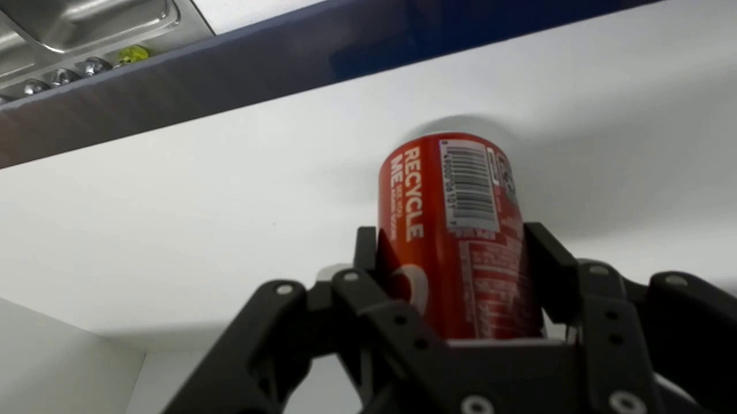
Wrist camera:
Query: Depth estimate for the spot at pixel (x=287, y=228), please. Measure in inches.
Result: 10.1 inches
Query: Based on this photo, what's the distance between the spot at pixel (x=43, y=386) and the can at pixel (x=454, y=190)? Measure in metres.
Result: 0.480 metres
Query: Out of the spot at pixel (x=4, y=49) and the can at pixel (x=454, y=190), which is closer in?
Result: The can at pixel (x=454, y=190)
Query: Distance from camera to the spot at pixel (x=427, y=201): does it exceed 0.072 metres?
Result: Yes
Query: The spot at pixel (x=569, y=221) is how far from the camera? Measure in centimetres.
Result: 23.1 centimetres
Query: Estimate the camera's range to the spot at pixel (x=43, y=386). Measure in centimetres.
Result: 41.5 centimetres
